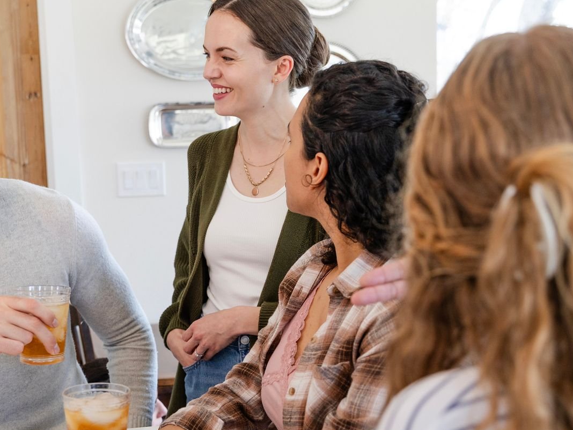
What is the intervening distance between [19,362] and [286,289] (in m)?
0.59

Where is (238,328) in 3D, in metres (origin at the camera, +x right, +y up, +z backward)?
(-0.11, -0.26, -2.11)

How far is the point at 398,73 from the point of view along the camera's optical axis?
1552 mm

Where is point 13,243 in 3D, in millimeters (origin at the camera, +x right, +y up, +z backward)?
(-598, -63, -1971)

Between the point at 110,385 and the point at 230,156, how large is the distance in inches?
42.1

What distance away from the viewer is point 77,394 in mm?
1412

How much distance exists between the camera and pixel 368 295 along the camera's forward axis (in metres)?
1.17

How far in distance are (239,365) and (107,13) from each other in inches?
78.8

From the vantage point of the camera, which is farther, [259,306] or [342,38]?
[342,38]

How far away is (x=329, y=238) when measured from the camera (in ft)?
5.97

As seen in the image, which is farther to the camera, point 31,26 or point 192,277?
point 31,26

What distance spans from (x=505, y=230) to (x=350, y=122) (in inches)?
33.5

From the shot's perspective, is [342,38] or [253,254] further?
[342,38]

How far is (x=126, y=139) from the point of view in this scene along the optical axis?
11.1ft

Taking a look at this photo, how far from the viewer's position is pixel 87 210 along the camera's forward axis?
3.45 metres

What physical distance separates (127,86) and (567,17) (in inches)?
80.6

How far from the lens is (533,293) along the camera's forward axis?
685 mm

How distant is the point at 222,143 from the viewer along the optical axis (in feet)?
8.05

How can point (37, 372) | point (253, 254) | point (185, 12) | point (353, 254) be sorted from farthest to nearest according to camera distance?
point (185, 12)
point (253, 254)
point (37, 372)
point (353, 254)

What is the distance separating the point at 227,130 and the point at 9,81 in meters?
1.31

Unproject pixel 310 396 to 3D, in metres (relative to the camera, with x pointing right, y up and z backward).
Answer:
(0.04, -0.28, -1.40)

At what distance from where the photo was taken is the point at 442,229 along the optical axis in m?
0.78

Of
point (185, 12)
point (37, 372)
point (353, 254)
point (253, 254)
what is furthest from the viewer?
point (185, 12)
